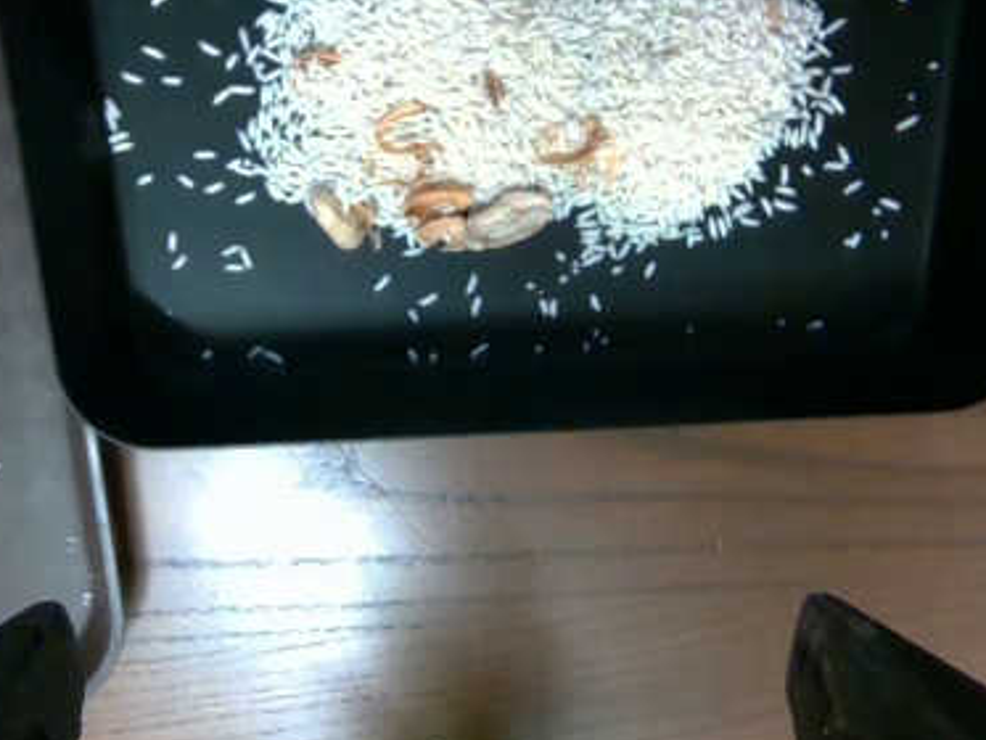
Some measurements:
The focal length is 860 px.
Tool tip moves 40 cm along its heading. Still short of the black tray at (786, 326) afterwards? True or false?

False.

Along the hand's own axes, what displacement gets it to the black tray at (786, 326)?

It's 0.116 m right, 0.032 m down and 0.182 m forward.

